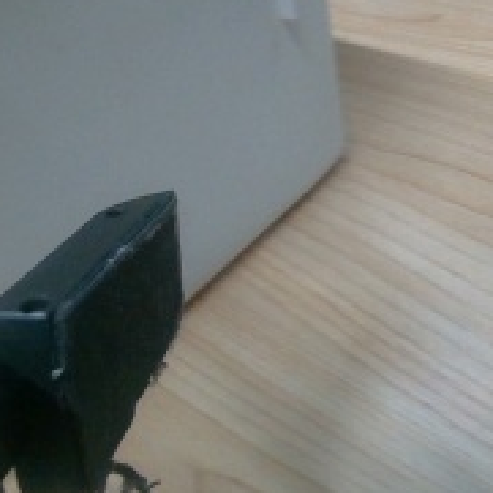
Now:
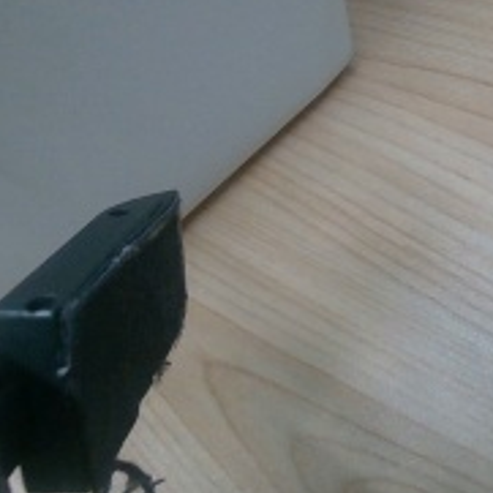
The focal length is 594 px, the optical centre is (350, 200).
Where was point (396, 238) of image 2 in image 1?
[388, 337]
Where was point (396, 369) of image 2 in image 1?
[391, 480]
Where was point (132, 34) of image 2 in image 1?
[132, 143]
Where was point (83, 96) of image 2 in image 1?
[82, 206]
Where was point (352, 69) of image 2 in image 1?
[345, 157]
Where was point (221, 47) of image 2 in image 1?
[218, 147]
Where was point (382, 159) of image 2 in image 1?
[372, 251]
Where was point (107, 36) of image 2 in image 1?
[108, 148]
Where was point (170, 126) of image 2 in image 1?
hidden
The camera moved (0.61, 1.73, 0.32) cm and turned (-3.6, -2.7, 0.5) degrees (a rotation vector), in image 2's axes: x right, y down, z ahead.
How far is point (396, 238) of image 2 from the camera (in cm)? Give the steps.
In image 1: (388, 337)
Lens distortion: small
Without the rotation = (388, 337) rotated by (3.6, 2.7, -0.5) degrees = (417, 298)
Parallax in y = 298 − 238 = 60 px
Pixels from centre = 298 − 200 = 98 px
Depth = (focal length × move down − pixels from centre × move ahead) ÷ parallax = (594 × 1.73 − 98 × 0.32) ÷ 60 = (1027.62 − 31.36) ÷ 60 = 996.26 ÷ 60 = 16.6 cm
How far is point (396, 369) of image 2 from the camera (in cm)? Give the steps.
In image 1: (391, 480)
Lens distortion: small
Without the rotation = (391, 480) rotated by (3.6, 2.7, -0.5) degrees = (420, 436)
Parallax in y = 436 − 369 = 67 px
Pixels from centre = 436 − 200 = 236 px
Depth = (focal length × move down − pixels from centre × move ahead) ÷ parallax = (594 × 1.73 − 236 × 0.32) ÷ 67 = (1027.62 − 75.52) ÷ 67 = 952.1 ÷ 67 = 14.2 cm
